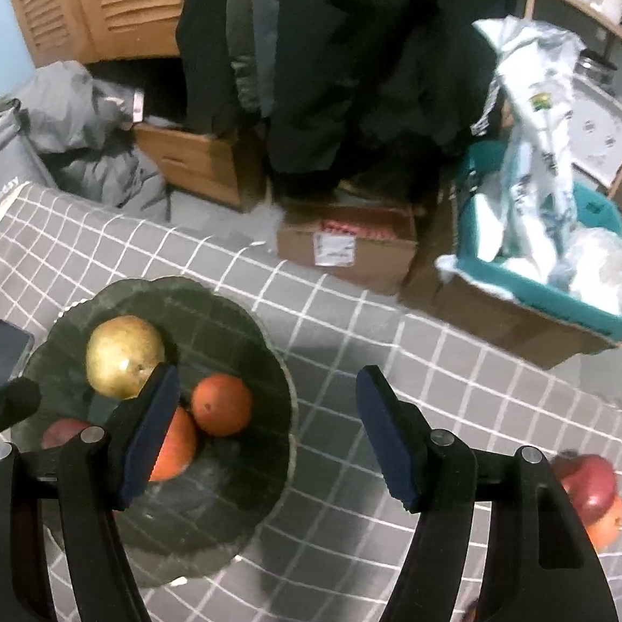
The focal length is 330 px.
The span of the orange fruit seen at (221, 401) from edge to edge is 0.043 m.
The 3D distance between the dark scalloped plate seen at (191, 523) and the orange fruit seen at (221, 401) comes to 0.106 m.
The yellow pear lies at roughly 0.222 m from the camera.
